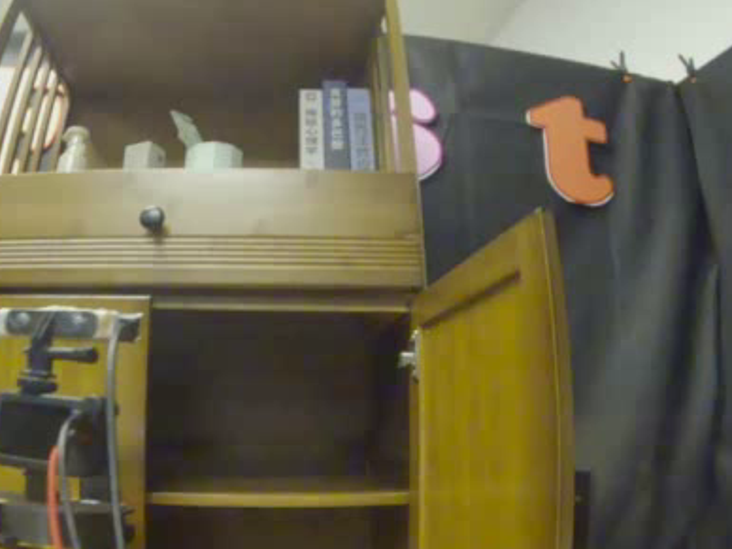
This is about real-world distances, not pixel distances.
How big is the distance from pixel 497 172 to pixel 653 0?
4.005ft

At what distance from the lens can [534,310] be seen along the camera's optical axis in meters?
0.386

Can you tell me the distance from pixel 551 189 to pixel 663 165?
350mm

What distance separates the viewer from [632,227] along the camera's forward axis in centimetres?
125.8

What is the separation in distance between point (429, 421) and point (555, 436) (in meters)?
0.271

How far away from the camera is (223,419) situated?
89.1 cm

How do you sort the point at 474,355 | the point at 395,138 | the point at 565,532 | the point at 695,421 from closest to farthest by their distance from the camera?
1. the point at 565,532
2. the point at 474,355
3. the point at 395,138
4. the point at 695,421

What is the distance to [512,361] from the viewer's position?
41.2 centimetres

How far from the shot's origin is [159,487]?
0.574 meters

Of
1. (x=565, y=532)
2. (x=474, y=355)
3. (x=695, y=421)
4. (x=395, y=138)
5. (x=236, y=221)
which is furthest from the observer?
(x=695, y=421)

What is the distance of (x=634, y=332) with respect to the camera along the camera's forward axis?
1.152m

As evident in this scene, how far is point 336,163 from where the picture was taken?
942 millimetres

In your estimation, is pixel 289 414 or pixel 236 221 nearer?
pixel 236 221

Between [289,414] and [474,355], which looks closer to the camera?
[474,355]

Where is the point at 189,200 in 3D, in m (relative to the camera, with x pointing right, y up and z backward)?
(-0.186, 0.091, -0.621)

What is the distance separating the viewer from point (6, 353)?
1.729 ft

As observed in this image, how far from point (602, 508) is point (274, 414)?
0.664 metres

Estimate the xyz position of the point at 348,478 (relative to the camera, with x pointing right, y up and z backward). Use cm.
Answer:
(-2.0, -29.5, -73.4)

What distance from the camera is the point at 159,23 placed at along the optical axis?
88.5cm

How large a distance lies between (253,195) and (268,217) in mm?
34

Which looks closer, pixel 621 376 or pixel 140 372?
pixel 140 372

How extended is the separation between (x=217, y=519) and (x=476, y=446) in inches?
22.49

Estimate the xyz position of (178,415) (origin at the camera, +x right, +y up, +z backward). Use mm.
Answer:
(-288, -246, -875)
